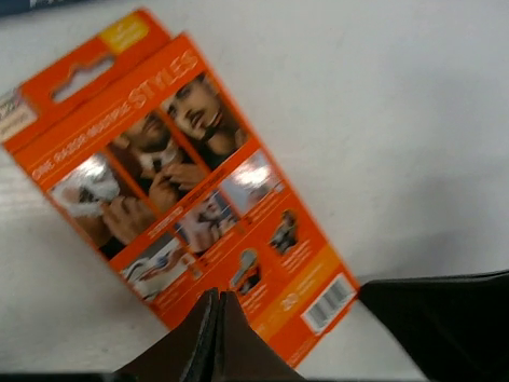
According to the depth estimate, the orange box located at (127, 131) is 19.0 centimetres from the camera.
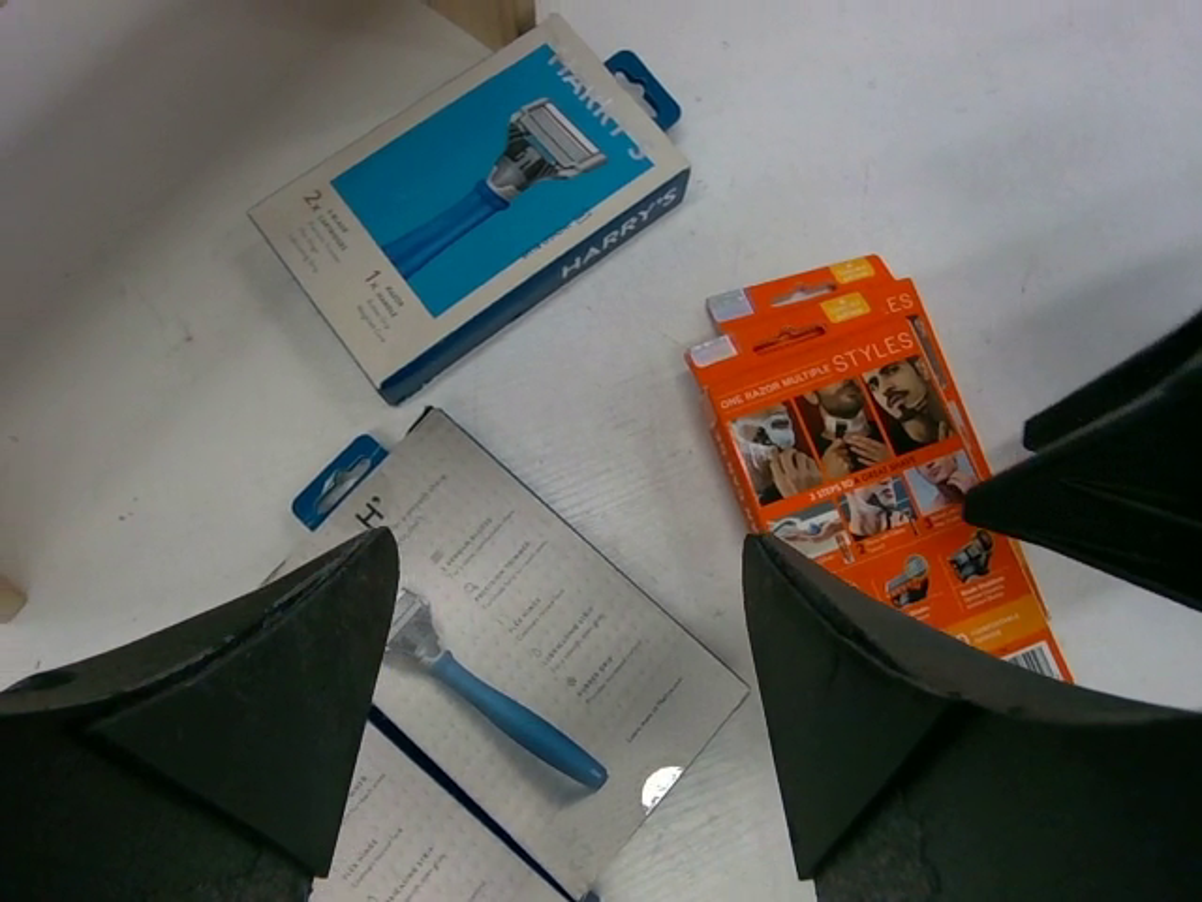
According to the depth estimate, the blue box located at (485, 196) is 35.9 centimetres from the camera.
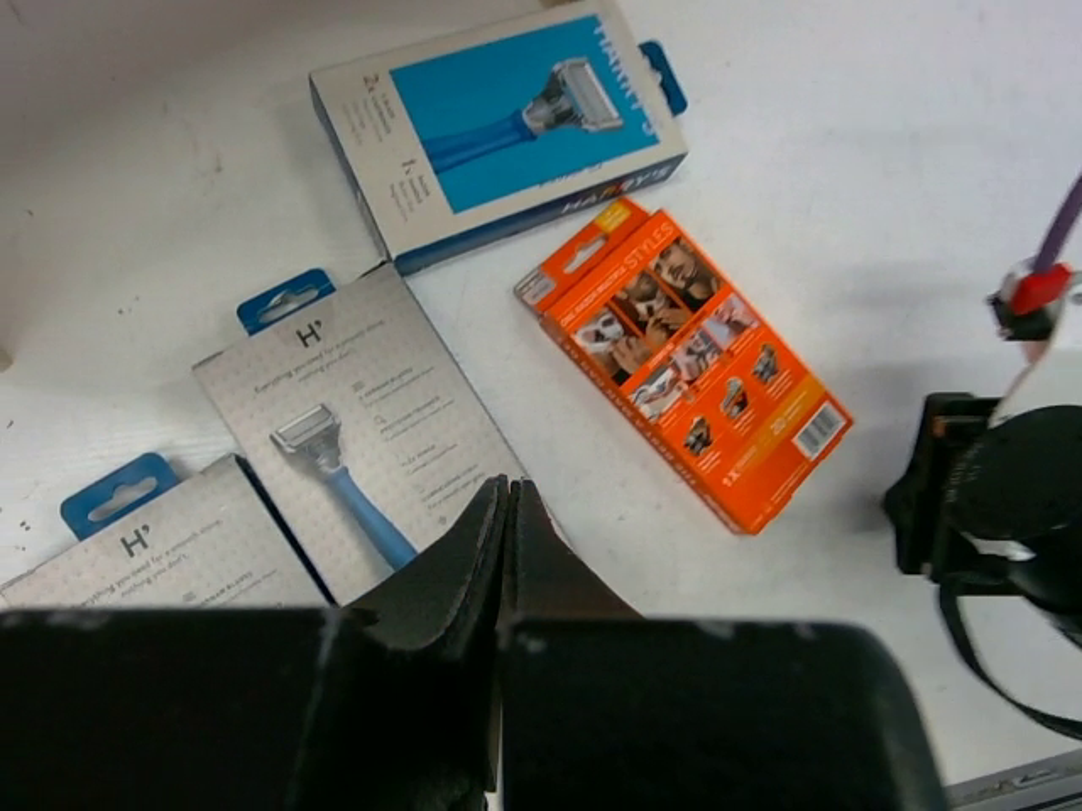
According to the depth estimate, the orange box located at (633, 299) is 38.0 centimetres from the camera.
